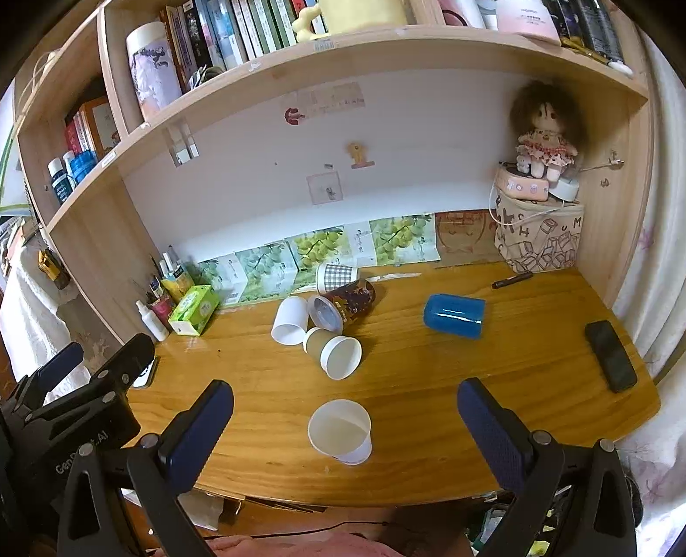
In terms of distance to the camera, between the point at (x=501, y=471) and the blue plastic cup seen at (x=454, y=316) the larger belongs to the blue plastic cup seen at (x=454, y=316).
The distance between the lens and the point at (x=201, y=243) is 68.6 cm.
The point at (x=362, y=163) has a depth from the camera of 55.0 cm.
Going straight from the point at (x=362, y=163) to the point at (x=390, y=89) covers 18.1 cm.
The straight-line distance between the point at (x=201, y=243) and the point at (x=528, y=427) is 84.2 cm.
